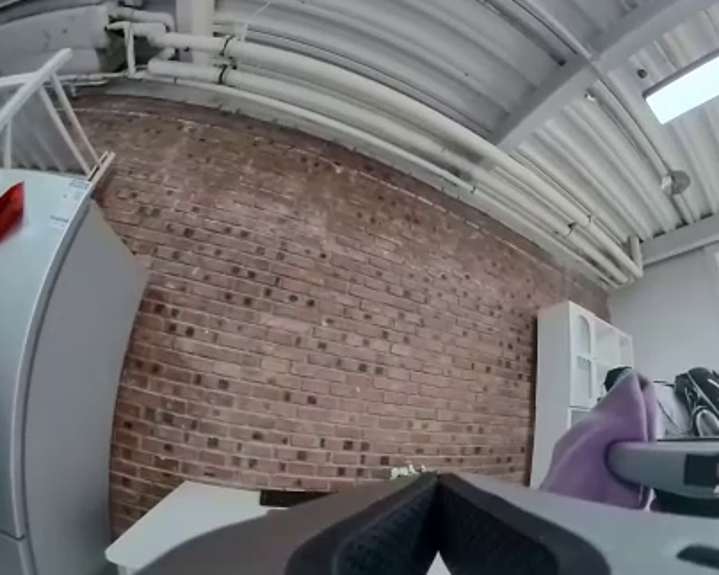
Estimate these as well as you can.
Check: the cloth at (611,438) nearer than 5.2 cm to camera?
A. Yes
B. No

B

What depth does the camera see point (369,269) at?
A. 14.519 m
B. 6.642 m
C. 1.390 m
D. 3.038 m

C

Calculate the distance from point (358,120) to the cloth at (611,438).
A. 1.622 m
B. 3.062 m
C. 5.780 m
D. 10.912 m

A

